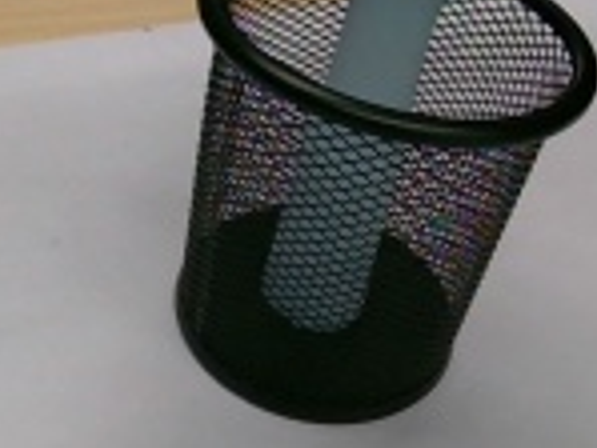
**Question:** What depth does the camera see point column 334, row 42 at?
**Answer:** 225 mm, roughly.

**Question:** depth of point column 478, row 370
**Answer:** The depth is 255 mm.

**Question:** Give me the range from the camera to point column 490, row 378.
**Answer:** Estimated at 254 mm.

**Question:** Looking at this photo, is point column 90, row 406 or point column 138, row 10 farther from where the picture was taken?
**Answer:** Point column 138, row 10 is more distant.

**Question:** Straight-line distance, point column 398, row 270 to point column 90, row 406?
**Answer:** Just about 88 mm.

